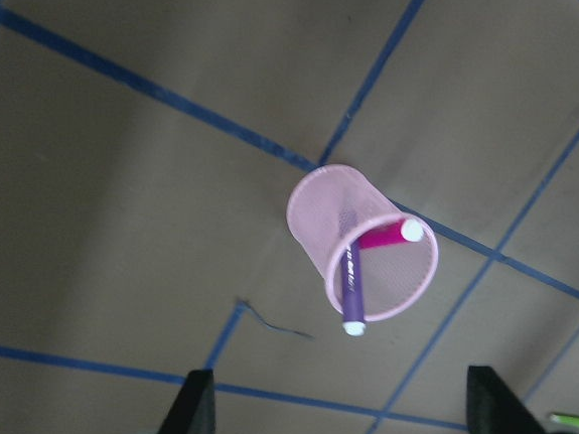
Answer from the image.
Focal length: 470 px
does point 35,83 exceed 800 mm in distance from the camera
Answer yes or no. -> No
Please estimate how far point 104,297 lies from point 340,52. (Unit: mm) -> 279 mm
What is the distance between point 510,280 and point 485,417, measured point to point? (Unit: mm) -> 415 mm
How far off is point 340,52 from whoever took this picture? (Unit: mm) -> 375 mm
